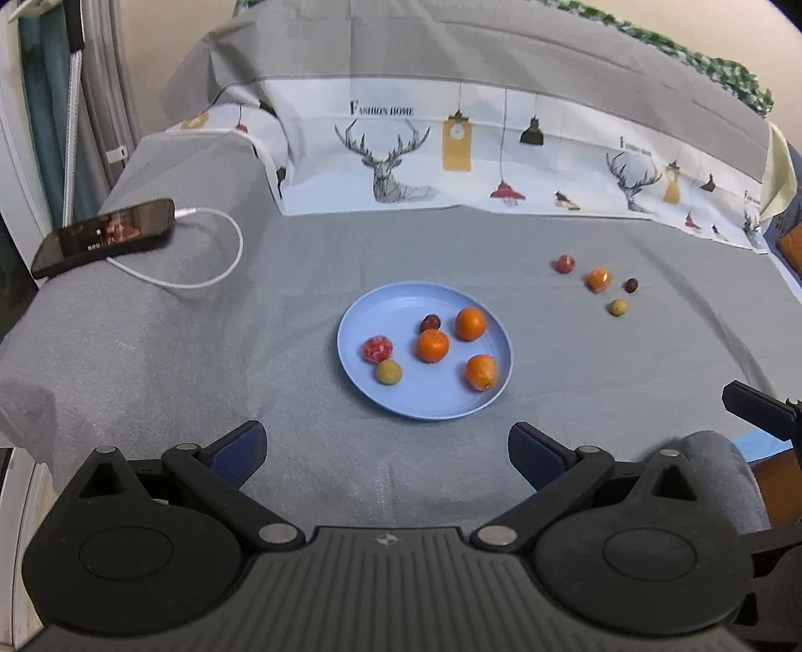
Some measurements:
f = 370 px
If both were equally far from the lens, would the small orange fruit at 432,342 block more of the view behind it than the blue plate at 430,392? no
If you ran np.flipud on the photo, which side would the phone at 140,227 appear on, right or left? left
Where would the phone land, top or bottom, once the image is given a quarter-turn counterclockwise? bottom
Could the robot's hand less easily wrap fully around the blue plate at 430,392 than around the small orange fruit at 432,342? yes
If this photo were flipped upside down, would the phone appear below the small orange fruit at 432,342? yes
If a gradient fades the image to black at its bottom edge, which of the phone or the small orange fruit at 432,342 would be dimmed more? the small orange fruit
